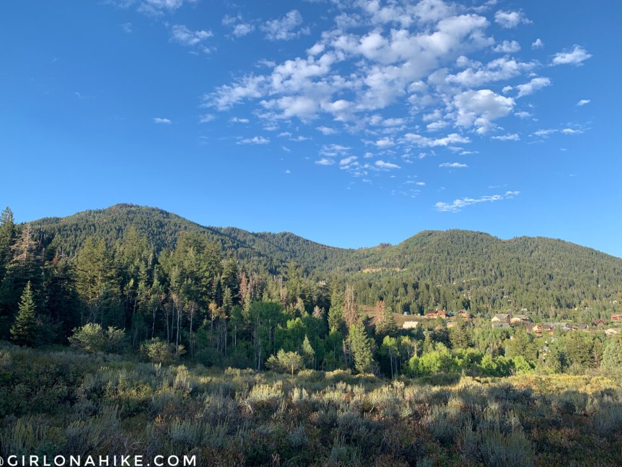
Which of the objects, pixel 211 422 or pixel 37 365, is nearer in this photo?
pixel 211 422

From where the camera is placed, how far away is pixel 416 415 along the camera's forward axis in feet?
29.9

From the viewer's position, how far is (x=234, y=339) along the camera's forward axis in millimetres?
63554

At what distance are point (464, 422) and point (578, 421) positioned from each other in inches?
123

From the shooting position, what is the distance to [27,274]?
40905 mm

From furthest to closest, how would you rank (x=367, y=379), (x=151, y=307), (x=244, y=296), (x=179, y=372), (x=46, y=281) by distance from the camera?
(x=244, y=296)
(x=151, y=307)
(x=46, y=281)
(x=367, y=379)
(x=179, y=372)

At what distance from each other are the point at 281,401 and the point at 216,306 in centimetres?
6132

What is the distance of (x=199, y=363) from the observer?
133 ft

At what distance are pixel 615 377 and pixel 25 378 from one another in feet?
125

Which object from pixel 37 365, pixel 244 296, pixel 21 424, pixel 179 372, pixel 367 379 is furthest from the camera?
pixel 244 296

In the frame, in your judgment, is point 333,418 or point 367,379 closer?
point 333,418

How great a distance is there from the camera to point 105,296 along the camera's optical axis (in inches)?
1983

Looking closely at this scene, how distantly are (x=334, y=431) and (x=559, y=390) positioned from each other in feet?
46.0

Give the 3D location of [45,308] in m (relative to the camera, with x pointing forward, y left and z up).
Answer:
(43.07, 35.24, -9.97)

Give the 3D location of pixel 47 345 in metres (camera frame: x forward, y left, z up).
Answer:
(35.36, 28.68, -12.15)

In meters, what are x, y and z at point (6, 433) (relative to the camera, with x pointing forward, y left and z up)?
(4.86, 4.54, -2.99)

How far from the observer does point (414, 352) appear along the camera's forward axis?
7351 cm

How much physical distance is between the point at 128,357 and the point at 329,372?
713 inches

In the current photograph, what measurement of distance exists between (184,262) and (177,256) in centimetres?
496

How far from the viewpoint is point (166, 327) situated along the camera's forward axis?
188ft

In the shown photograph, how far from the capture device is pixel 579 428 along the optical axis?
7.64 meters

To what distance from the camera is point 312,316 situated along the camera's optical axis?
243ft

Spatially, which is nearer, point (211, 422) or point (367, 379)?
point (211, 422)
